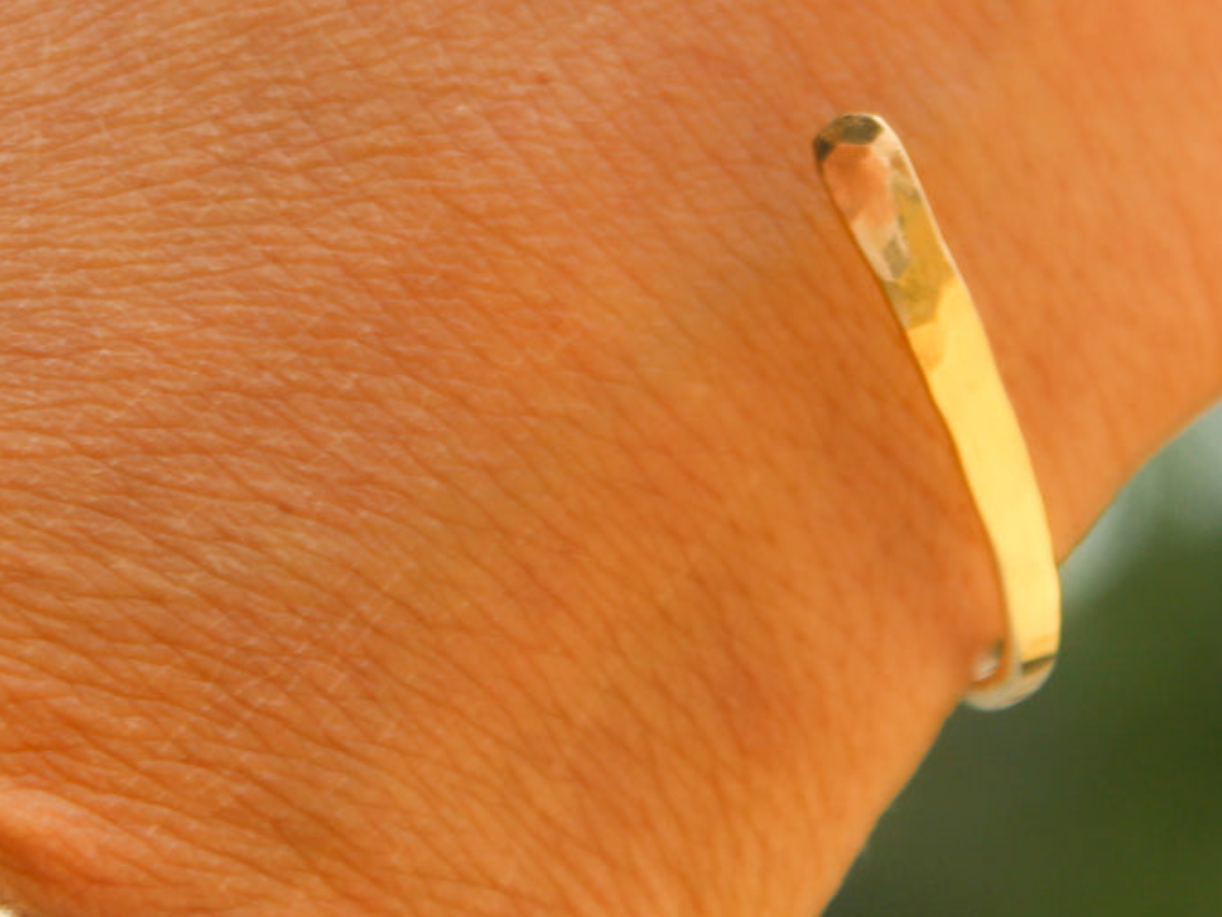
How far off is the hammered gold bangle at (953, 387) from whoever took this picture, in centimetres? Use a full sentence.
The camera sees the hammered gold bangle at (953, 387) at a depth of 14.9cm.
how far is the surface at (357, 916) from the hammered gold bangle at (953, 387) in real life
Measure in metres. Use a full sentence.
Measured point to point, the hammered gold bangle at (953, 387) and the surface at (357, 916) are 0.037m apart.
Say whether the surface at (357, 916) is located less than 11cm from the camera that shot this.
No.
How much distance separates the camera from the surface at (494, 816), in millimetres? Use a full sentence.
The distance from the camera to the surface at (494, 816) is 147mm.
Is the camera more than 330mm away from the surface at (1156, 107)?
No.
